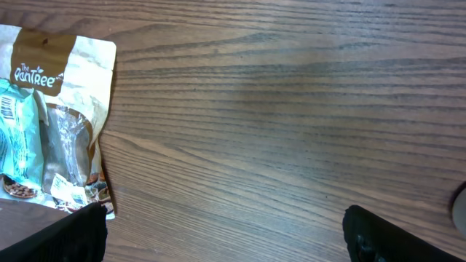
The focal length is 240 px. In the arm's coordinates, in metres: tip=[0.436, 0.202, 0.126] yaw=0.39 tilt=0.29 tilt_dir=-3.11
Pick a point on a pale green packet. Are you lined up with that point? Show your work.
Pale green packet: pixel (22, 157)
Spot straight below the gripper: (271, 124)
Offset right in the picture ≈ -0.275 m
Offset up in the picture ≈ -0.053 m
Picture right, in the arm's axes = (cos(yaw), sin(yaw)) = (cos(0.39), sin(0.39)) = (0.925, 0.380)
Picture up, in the arm's axes = (-sin(yaw), cos(yaw)) = (-0.380, 0.925)
Move = offset right × picture right + offset up × picture up = -0.275 × (0.925, 0.380) + (-0.053) × (-0.380, 0.925) = (-0.234, -0.154) m
Goal = tip + move = (0.436, 0.202) + (-0.234, -0.154) = (0.202, 0.048) m
Distance to move = √((-0.234)² + (-0.154)²) = 0.280 m
Lined up (within 0.02 m)? 0.280 ≥ 0.02, so no
